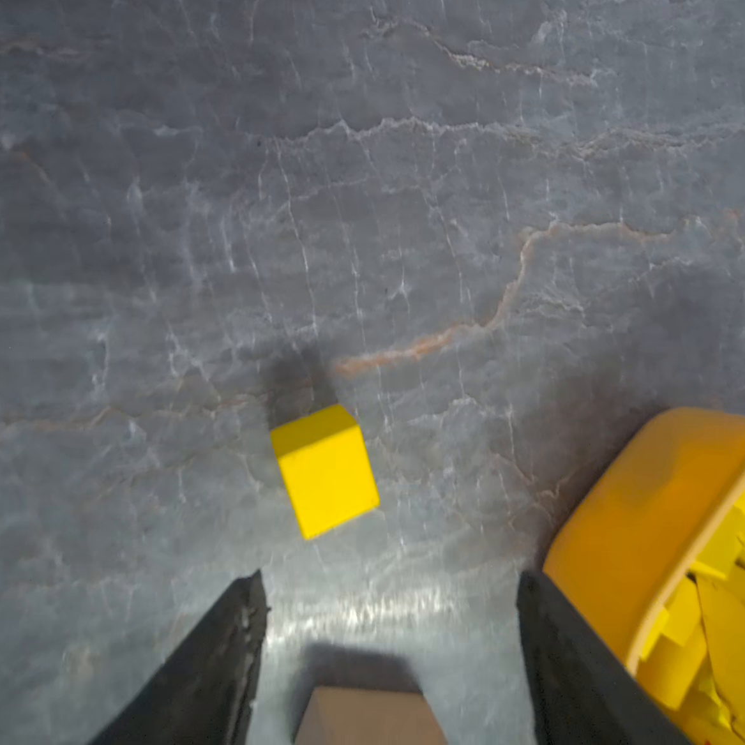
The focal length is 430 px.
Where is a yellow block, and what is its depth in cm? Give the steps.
Pixel: (319, 443)
Endpoints: (285, 484), (367, 456)
Size in the image = √((367 − 285)² + (484 − 456)²) = 87 px
Physical size ≈ 2.9 cm
Distance from the camera = focal length × physical size ÷ size in the image = 430 × 2.9 ÷ 87 = 14.3 cm
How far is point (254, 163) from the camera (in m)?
0.155
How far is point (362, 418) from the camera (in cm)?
18.3
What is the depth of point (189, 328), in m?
0.155
